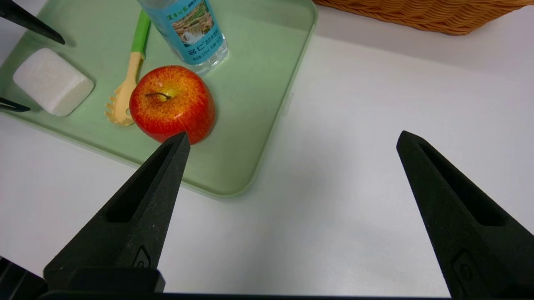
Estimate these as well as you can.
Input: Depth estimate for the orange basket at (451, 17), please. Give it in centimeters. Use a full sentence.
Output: The z-distance from the camera to the orange basket at (451, 17) is 28.0 centimeters.
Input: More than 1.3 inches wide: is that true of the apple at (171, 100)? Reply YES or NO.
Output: YES
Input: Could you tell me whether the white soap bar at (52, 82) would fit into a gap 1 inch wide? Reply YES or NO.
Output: NO
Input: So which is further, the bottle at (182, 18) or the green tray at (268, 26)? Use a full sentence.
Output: Comparing how far the bottle at (182, 18) and the green tray at (268, 26) are from the camera, the farther is the green tray.
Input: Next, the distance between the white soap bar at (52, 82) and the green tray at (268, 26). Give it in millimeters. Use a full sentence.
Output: A straight line from the white soap bar at (52, 82) to the green tray at (268, 26) would be 269 millimeters long.
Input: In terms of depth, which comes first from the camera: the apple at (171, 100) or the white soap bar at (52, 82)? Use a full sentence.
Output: Weighing the apple at (171, 100) against the white soap bar at (52, 82) for camera distance, the nearer is the apple.
